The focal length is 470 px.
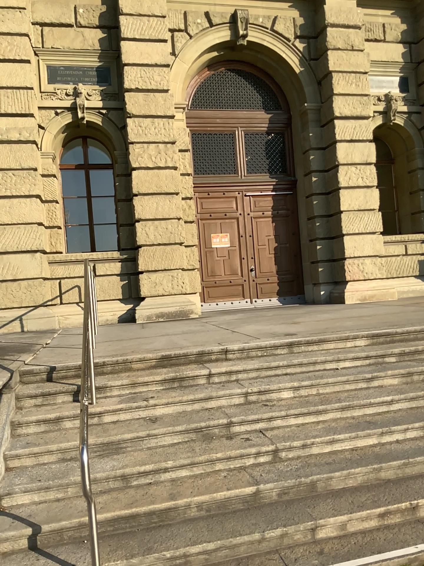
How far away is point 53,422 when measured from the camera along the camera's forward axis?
368cm

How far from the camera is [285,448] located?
349 cm

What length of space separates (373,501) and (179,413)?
61.6 inches

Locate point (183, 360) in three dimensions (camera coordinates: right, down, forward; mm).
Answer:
(-264, 795, 4449)

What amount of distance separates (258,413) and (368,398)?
1079mm

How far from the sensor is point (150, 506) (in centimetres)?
297

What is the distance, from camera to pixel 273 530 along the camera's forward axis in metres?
2.83

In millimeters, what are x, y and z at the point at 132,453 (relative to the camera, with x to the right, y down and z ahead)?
(-567, 1272, 3373)

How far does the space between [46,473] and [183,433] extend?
101cm

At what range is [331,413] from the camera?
393 centimetres

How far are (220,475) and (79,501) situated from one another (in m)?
0.94

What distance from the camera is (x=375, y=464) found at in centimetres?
340

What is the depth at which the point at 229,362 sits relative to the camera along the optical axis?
14.8ft

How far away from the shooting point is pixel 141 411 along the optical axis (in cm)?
380

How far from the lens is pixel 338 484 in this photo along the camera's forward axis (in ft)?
10.5

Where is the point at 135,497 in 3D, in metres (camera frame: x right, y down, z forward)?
(-0.49, 1.43, 3.03)
